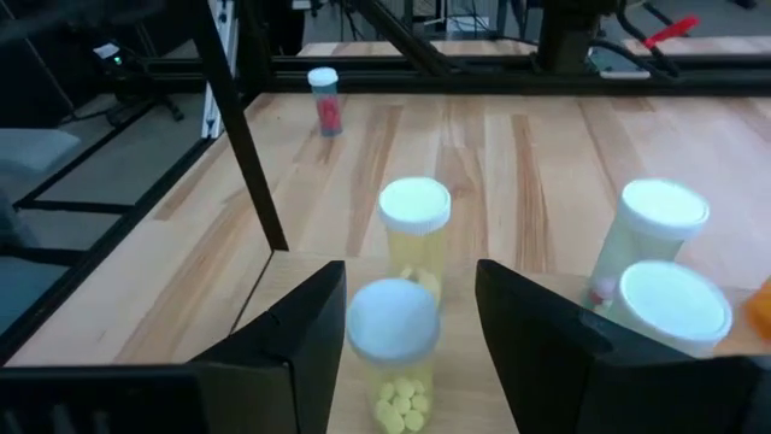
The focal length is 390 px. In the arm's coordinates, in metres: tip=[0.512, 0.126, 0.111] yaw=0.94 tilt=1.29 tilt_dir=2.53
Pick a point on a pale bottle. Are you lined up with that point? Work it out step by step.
Pale bottle: at (394, 352)
Spot straight below the gripper: (419, 295)
Offset right in the picture ≈ -0.008 m
Offset up in the picture ≈ -0.017 m
Picture right, in the arm's axes = (cos(yaw), sin(yaw)) = (cos(0.94), sin(0.94)) = (0.590, 0.808)
Picture up, in the arm's axes = (-sin(yaw), cos(yaw)) = (-0.808, 0.590)
Move = offset right × picture right + offset up × picture up = -0.008 × (0.590, 0.808) + (-0.017) × (-0.808, 0.590) = (0.009, -0.016) m
Goal = tip + move = (0.512, 0.126) + (0.009, -0.016) = (0.521, 0.110) m
Length of the move = √(0.009² + (-0.016)²) = 0.018 m
Lined up (within 0.02 m)? 0.018 < 0.02, so yes
